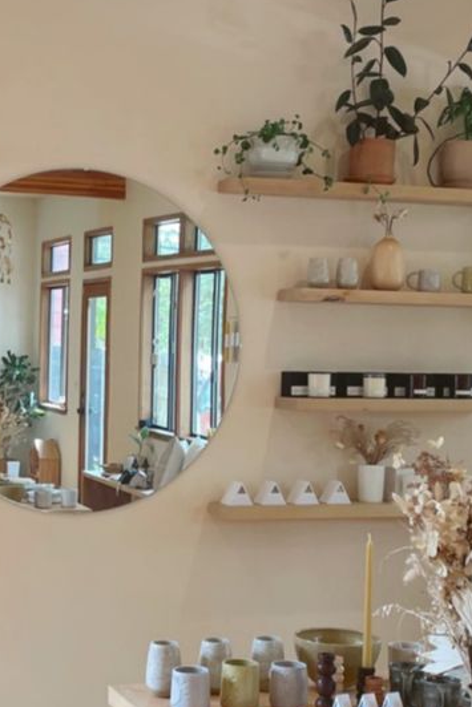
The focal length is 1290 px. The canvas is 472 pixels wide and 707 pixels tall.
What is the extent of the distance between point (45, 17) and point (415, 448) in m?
1.87

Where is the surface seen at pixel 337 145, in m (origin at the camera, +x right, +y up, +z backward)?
(0.33, 0.69, -4.41)

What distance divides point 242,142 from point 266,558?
4.51 ft

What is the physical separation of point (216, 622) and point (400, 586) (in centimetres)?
70

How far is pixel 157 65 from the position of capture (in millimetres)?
4170

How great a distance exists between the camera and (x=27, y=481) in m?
4.05

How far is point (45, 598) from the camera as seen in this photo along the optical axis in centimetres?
407

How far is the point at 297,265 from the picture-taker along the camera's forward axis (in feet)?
14.3

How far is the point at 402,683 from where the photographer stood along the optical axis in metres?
2.44

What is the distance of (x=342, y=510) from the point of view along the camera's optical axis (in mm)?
4238

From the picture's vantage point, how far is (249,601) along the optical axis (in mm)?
4313

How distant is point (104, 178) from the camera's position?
410 cm

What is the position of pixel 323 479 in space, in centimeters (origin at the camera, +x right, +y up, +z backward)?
(30, -43, -439)

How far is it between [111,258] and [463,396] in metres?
1.28

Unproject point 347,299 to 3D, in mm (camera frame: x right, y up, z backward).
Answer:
(359, 173, -4244)

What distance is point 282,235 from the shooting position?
171 inches

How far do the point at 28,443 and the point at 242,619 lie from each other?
94 cm

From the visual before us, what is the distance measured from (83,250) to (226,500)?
0.92 meters
